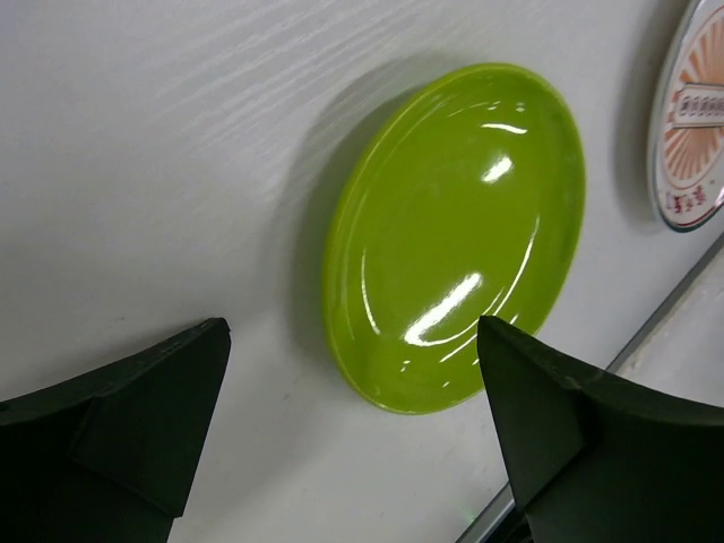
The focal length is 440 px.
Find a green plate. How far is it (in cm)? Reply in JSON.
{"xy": [456, 226], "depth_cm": 19.0}
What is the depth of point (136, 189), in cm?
12.1
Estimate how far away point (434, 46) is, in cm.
15.9
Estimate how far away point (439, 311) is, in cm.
20.2
